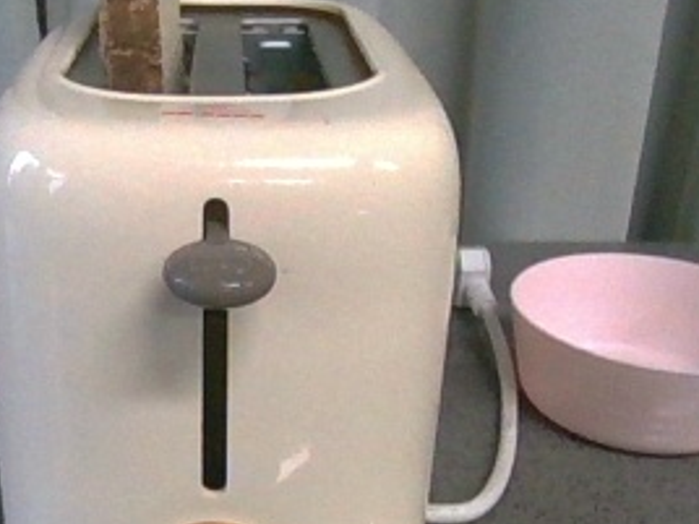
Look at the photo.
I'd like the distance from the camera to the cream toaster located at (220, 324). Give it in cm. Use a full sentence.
Seen from the camera, the cream toaster located at (220, 324) lies at a depth of 23.2 cm.

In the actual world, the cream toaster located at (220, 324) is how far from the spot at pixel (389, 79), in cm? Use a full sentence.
The spot at pixel (389, 79) lies at a distance from the cream toaster located at (220, 324) of about 9.0 cm.

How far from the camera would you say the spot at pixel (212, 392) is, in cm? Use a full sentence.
The distance between the lens and the spot at pixel (212, 392) is 24.2 cm.

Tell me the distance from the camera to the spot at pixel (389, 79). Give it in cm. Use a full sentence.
The estimated depth of the spot at pixel (389, 79) from the camera is 28.6 cm.

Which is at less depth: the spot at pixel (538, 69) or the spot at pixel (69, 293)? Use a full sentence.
Between the spot at pixel (538, 69) and the spot at pixel (69, 293), the one more in the foreground is the spot at pixel (69, 293).

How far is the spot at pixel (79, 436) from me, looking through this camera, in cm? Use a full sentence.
The spot at pixel (79, 436) is at a depth of 25.0 cm.

